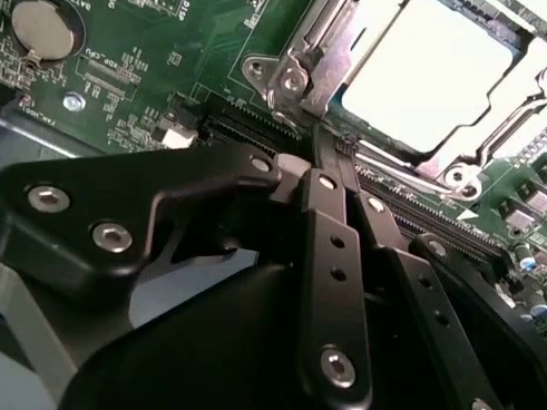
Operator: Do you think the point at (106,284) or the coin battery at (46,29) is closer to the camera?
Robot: The point at (106,284)
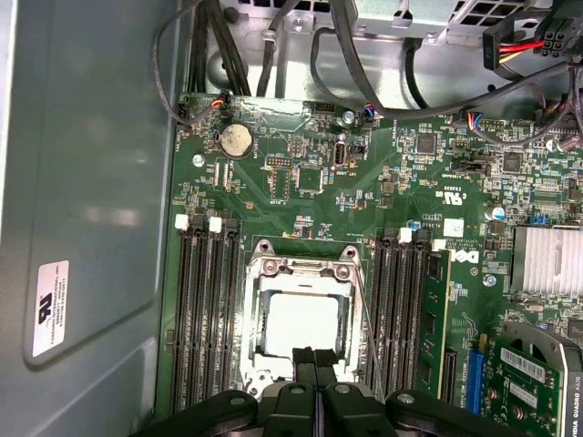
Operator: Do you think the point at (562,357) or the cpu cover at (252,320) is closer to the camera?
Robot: The point at (562,357)
